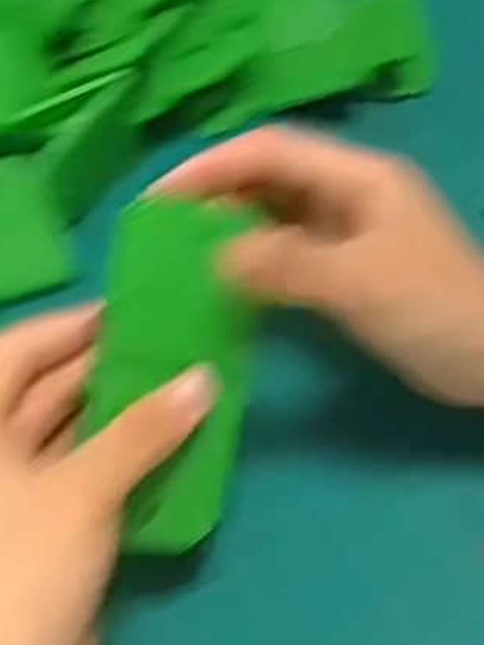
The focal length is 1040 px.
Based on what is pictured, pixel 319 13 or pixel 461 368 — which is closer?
pixel 461 368

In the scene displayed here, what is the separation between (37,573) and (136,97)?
0.225m

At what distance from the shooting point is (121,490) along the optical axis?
31.0cm

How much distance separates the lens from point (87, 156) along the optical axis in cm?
43.7

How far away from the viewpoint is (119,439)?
315 millimetres

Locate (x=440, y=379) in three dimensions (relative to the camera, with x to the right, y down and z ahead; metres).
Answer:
(0.068, 0.020, 0.348)

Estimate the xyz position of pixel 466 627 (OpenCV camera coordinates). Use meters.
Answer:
(0.076, 0.104, 0.346)

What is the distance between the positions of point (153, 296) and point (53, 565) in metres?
0.089

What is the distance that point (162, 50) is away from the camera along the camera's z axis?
1.491ft

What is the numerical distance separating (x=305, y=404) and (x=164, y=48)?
0.173 m

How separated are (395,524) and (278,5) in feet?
0.795

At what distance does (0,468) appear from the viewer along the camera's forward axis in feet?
1.007

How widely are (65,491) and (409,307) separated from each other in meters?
0.118

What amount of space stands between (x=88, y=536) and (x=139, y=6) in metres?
0.261

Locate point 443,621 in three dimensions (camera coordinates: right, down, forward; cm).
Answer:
(6.9, 10.3, 34.9)

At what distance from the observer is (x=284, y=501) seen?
370 mm

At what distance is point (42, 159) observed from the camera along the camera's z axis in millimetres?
430

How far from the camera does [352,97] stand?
469 millimetres

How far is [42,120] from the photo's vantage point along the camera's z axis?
427 millimetres

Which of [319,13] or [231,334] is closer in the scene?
[231,334]
